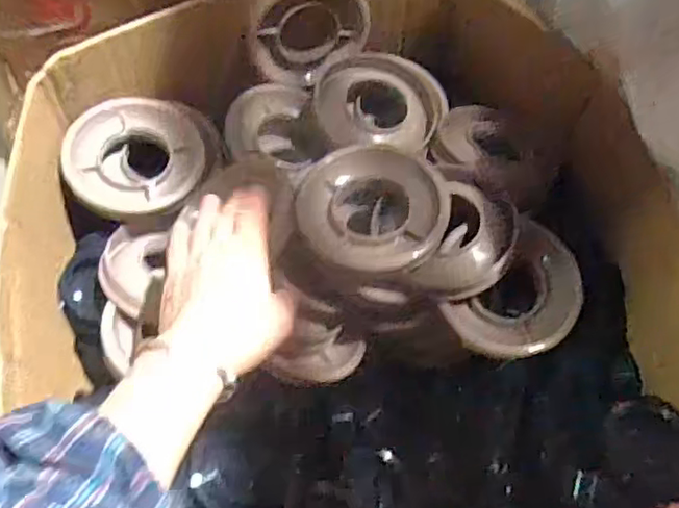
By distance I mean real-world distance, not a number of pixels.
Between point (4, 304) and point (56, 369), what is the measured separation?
0.287 ft

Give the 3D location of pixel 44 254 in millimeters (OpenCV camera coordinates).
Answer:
(-257, 0, 580)

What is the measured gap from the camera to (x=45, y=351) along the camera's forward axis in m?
0.54

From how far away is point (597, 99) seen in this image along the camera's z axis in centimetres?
63.6

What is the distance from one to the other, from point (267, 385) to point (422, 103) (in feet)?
1.07

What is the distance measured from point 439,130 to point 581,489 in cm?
35.0

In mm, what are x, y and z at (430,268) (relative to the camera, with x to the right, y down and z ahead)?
(80, 12, 587)

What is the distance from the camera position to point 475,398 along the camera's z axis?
2.056 feet

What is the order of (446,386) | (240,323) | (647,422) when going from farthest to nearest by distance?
(446,386), (647,422), (240,323)

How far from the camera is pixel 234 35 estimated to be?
0.64m

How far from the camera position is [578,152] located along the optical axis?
66.6 cm

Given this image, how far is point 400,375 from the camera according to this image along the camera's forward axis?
2.127 ft

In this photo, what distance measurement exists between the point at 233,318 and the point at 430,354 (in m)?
0.29

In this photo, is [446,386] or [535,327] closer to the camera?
[535,327]

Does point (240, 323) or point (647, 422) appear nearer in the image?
point (240, 323)

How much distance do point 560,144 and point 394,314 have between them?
0.25 metres

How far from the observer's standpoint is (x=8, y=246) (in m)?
0.50

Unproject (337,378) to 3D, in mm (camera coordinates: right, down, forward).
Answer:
(-1, 112, 602)

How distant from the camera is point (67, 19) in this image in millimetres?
711

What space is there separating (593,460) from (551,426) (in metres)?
0.04

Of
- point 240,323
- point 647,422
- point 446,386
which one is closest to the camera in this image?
point 240,323

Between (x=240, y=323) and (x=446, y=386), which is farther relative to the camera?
(x=446, y=386)

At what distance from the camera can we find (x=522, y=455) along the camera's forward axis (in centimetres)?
59.9
